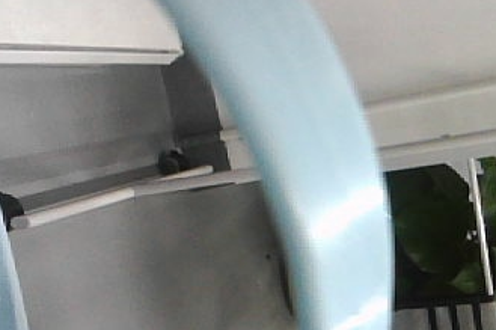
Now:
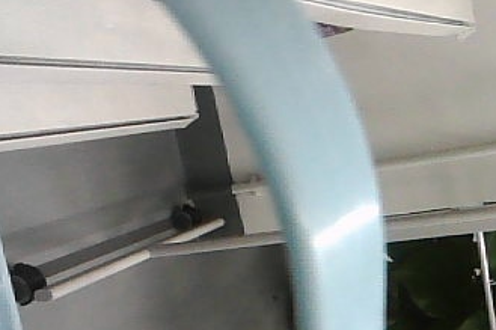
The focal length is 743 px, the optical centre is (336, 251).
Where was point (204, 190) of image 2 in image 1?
[192, 137]
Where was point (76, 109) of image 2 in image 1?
[52, 23]
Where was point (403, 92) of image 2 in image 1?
[395, 28]
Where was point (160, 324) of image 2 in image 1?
[147, 268]
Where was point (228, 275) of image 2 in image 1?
[218, 226]
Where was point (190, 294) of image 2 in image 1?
[179, 241]
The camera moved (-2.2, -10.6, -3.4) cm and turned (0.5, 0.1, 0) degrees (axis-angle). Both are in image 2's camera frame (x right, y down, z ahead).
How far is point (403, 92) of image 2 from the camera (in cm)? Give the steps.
In image 1: (395, 28)
Lens distortion: small
Without the rotation = (395, 28) rotated by (-0.5, -0.1, 0) degrees = (394, 35)
Disparity in y = 35 - 92 = -57 px
Pixels from centre = 35 - 251 = -216 px
Depth = (focal length * move down - pixels from centre * move ahead) / disparity = (743 * (-10.6) - (-216) * (-3.4)) / (-57) = (-7875.8 - 734.4) / (-57) = -8610.2 / (-57) = 151.1 cm
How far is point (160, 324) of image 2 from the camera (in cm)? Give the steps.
In image 1: (147, 268)
Lens distortion: small
Without the rotation = (147, 268) rotated by (-0.5, -0.1, 0) degrees = (146, 274)
Disparity in y = 274 - 324 = -50 px
Pixels from centre = 274 - 251 = 23 px
Depth = (focal length * move down - pixels from centre * move ahead) / disparity = (743 * (-10.6) - 23 * (-3.4)) / (-50) = (-7875.8 - (-78.2)) / (-50) = -7797.6 / (-50) = 156.0 cm
